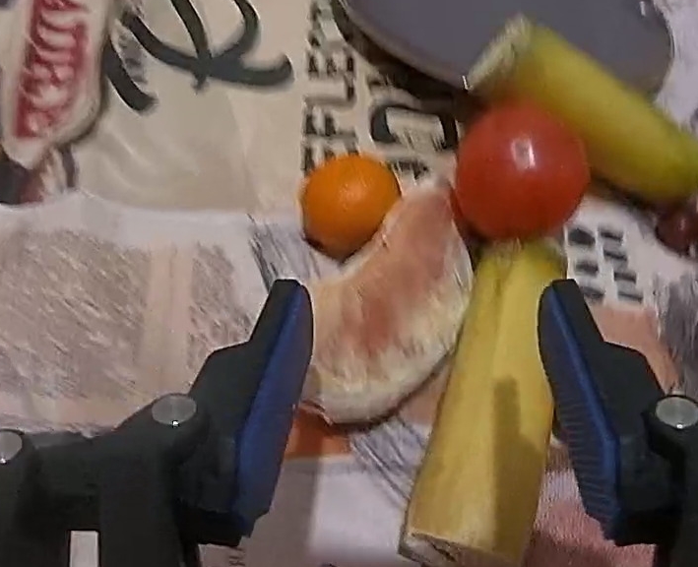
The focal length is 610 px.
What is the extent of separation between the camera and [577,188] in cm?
19.2

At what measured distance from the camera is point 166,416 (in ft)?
0.277

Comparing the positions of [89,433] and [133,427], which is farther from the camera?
[89,433]

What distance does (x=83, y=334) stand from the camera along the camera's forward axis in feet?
0.640

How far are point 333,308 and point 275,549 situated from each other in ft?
0.243

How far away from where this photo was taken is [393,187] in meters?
0.214

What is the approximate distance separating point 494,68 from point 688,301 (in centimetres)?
12.1

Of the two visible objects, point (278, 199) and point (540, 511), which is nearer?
point (540, 511)

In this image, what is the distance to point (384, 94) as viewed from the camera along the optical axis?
264mm

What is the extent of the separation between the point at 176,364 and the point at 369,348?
0.218 feet

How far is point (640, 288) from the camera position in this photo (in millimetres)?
216

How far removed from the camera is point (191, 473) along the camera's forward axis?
0.079 m

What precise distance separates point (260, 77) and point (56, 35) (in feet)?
0.387

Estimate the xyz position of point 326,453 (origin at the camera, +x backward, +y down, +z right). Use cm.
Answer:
(-18.4, 5.3, -0.8)

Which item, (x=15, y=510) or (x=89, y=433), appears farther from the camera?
(x=89, y=433)

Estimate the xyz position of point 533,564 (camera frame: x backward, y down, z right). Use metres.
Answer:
(-0.164, 0.088, 0.051)

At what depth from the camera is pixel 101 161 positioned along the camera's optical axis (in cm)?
23.8
